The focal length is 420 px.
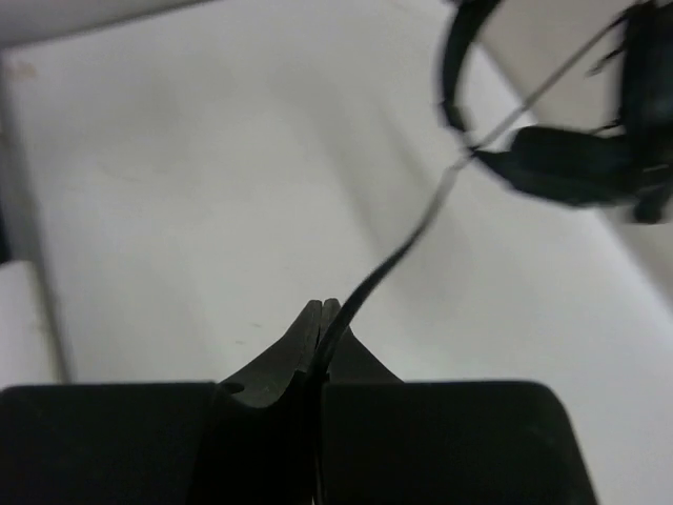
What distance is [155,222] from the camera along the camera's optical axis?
0.523 metres

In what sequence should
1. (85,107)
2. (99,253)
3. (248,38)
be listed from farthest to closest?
1. (248,38)
2. (85,107)
3. (99,253)

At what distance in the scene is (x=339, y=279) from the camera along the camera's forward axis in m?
0.520

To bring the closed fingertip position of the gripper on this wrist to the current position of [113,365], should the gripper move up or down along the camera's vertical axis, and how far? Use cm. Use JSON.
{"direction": "down", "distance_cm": 10.3}

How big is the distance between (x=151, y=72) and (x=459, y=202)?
48.1 centimetres

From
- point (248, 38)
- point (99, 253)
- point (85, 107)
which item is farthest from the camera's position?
point (248, 38)

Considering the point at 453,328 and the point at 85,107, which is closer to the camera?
the point at 453,328

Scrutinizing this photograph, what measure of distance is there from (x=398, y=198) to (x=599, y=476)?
1.337 ft

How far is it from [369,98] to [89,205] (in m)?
0.414

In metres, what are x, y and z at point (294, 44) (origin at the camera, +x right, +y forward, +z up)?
(-0.068, 0.646, 0.330)

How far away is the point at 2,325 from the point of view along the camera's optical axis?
45.9 cm

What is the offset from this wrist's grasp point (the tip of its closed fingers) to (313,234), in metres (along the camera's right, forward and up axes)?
(-0.027, 0.389, 0.047)

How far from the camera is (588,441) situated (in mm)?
482

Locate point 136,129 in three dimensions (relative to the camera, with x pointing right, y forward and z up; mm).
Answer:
(-278, 565, 172)

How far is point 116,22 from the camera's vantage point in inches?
24.73

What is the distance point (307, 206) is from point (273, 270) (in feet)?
0.323

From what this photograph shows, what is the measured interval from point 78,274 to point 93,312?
5.3 cm

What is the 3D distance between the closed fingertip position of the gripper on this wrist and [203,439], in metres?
0.118

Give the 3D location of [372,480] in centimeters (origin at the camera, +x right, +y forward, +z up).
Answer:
(0.2, 2.9, -1.6)

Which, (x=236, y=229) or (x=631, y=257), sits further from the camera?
(x=631, y=257)

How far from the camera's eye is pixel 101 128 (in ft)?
1.838

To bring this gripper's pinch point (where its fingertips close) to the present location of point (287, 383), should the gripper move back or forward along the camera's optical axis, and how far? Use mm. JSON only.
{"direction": "back", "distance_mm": 72}

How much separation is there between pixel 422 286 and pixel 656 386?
1.043 feet

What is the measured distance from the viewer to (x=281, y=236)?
0.533 m

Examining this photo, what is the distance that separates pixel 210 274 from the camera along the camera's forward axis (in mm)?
506

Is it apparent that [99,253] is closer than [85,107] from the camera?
Yes

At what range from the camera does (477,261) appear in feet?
1.799
